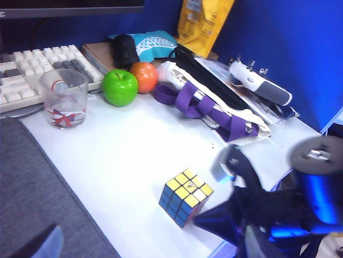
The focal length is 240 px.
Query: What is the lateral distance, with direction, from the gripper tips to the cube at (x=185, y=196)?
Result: right by 21 mm
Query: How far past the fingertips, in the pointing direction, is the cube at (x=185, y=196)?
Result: 203 mm
